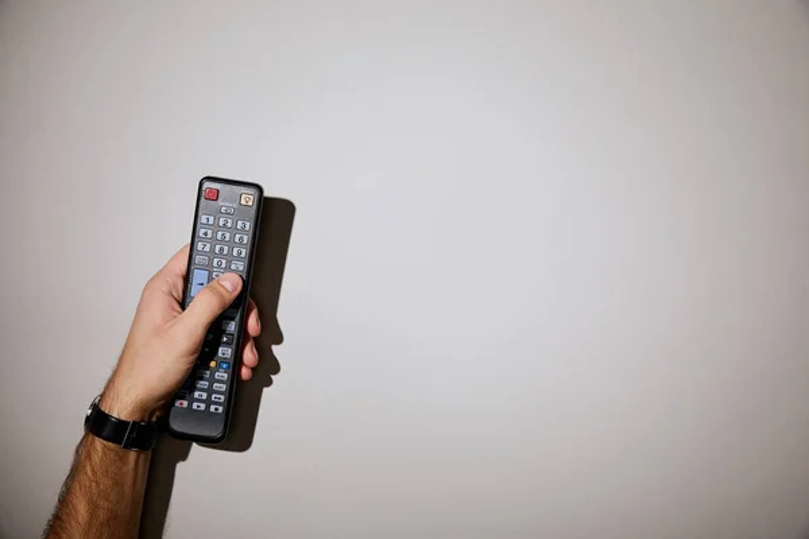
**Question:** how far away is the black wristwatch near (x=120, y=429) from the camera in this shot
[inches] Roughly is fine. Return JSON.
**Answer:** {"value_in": 19}

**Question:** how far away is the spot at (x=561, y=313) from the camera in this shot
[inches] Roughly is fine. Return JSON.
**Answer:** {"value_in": 20}

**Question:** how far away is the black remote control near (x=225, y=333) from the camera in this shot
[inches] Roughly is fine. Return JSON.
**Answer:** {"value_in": 19}

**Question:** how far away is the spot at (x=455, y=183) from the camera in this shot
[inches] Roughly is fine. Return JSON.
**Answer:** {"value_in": 20}

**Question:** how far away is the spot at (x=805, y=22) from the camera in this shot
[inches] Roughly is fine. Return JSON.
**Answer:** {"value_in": 21}

